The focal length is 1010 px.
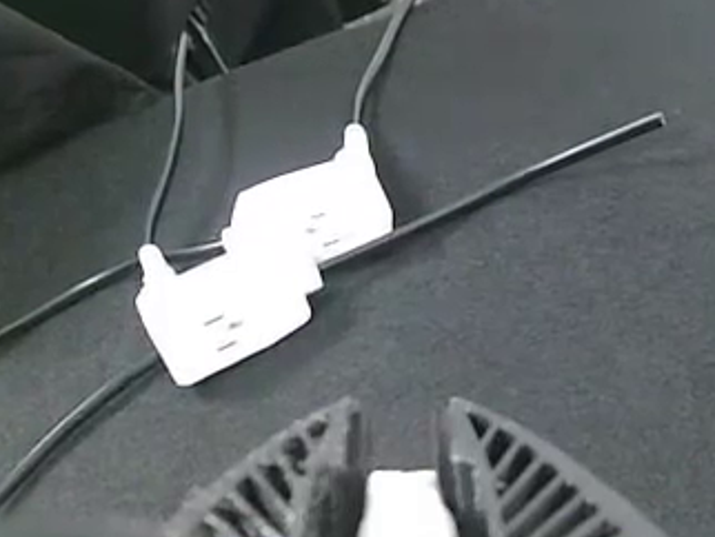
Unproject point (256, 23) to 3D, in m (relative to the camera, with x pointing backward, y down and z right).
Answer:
(-0.879, -0.208, -0.084)

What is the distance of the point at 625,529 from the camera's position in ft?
0.331

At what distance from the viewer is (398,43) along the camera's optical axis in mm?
422

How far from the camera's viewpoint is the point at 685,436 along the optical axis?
0.837 ft

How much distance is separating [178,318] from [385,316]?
0.208ft

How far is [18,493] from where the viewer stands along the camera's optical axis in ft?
1.100

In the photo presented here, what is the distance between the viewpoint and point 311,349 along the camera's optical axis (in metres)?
0.327

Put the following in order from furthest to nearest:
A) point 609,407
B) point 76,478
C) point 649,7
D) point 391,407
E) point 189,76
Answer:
point 189,76 → point 649,7 → point 76,478 → point 391,407 → point 609,407

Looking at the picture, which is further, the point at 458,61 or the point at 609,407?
the point at 458,61

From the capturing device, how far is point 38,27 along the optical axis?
42.4cm

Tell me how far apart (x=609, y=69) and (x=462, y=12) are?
0.083 m

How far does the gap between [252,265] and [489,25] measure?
6.03 inches

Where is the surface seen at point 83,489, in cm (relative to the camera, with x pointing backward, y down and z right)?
(-32.5, 6.9, -8.5)

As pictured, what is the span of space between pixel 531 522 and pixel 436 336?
8.08 inches

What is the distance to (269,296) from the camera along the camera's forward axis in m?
0.322

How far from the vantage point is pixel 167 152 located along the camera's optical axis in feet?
1.403

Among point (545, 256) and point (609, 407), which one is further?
point (545, 256)

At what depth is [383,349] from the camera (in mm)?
315

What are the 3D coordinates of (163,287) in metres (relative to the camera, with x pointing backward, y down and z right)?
(-0.325, 0.006, -0.060)

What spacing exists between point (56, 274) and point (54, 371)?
0.051 meters

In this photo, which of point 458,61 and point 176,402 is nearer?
point 176,402

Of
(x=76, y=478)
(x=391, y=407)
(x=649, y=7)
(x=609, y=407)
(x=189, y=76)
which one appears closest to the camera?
(x=609, y=407)

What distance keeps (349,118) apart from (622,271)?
143 millimetres
